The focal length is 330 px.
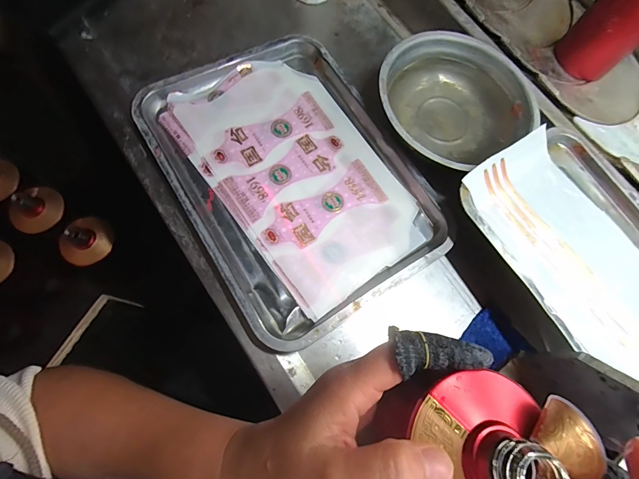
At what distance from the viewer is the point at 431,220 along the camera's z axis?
0.393 meters

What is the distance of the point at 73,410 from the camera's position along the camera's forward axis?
23.8 cm

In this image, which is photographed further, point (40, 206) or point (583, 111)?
point (40, 206)

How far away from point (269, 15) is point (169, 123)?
22.5 cm

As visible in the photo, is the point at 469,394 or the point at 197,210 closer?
the point at 469,394

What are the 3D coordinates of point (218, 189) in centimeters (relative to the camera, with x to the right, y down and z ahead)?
(-11.5, -5.7, 37.9)

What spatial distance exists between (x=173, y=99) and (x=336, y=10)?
28.8cm

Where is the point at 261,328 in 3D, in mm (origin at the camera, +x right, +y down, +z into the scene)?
(-56, 86, 320)

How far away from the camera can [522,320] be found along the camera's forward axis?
1.214 ft

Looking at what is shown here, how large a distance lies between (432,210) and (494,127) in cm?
16.1

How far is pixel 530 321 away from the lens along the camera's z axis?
1.203ft

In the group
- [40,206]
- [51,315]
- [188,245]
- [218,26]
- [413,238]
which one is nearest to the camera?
[188,245]

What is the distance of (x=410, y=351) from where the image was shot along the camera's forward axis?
17.9 cm

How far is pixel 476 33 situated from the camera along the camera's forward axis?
46.8 centimetres

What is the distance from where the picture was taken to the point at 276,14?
0.478m

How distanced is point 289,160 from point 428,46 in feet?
0.784

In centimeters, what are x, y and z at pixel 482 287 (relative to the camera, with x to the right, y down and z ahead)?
(19.1, 5.7, 38.9)

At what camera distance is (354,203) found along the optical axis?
39.5cm

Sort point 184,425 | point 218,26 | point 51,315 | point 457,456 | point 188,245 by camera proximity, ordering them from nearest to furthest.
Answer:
point 457,456 → point 184,425 → point 188,245 → point 218,26 → point 51,315

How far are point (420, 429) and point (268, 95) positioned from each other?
0.396 metres

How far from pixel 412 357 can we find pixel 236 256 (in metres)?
0.227

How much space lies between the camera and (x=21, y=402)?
241 millimetres

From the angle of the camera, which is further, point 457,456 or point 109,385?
point 109,385
